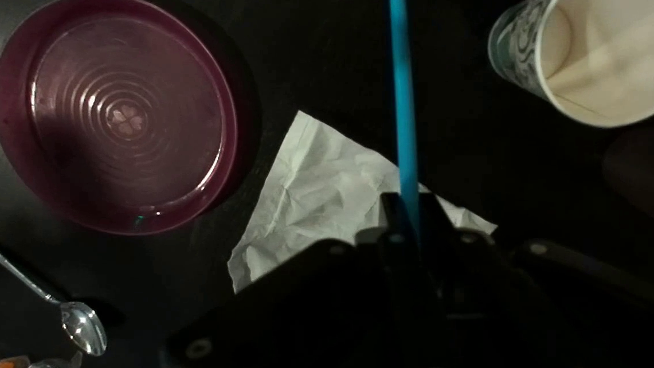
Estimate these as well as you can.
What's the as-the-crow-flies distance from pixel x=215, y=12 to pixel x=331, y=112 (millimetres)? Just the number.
115
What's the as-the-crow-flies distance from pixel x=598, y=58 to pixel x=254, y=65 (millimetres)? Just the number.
244
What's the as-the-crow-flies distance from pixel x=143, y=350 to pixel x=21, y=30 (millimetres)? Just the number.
298
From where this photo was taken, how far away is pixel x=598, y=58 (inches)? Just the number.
11.1
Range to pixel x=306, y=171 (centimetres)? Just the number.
34.2
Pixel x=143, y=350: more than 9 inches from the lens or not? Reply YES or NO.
YES
